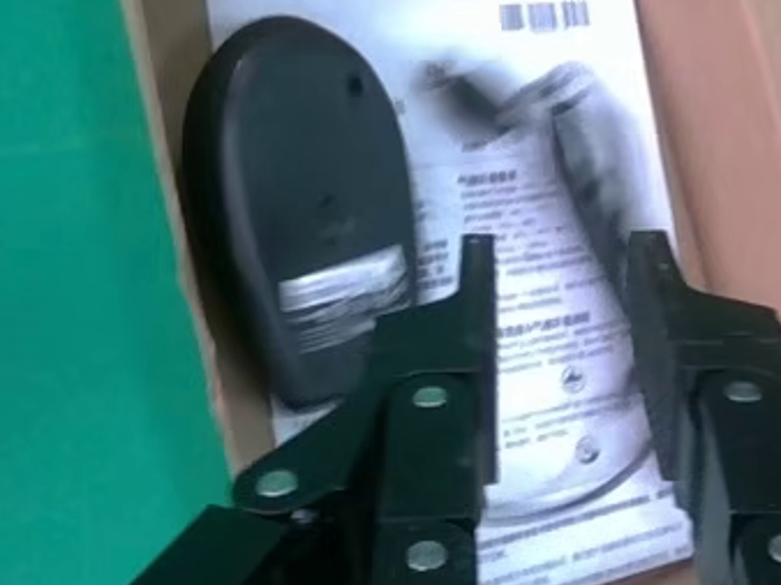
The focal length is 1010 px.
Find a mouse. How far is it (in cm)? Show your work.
Position in the image: (301, 195)
Edge pixels: (192, 242), (413, 193)
Apparent size = √((413 - 192)² + (242 - 193)²) = 226 px
True size ≈ 6.0 cm
Distance from the camera = focal length · true size / apparent size = 1010 · 6.0 / 226 = 26.8 cm
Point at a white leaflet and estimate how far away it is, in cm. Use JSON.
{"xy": [530, 304], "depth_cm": 32.0}
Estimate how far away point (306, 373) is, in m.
0.268
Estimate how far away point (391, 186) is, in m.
0.279
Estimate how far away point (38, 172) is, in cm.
27.1
